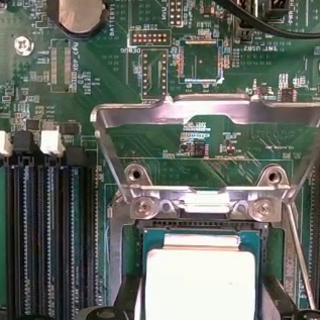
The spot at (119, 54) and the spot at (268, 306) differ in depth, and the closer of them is the spot at (268, 306).
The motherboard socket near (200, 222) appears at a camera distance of 158 millimetres.
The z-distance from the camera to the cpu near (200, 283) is 147 millimetres.
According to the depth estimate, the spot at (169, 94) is 164 millimetres from the camera.
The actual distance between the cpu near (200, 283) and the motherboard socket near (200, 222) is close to 24 millimetres.
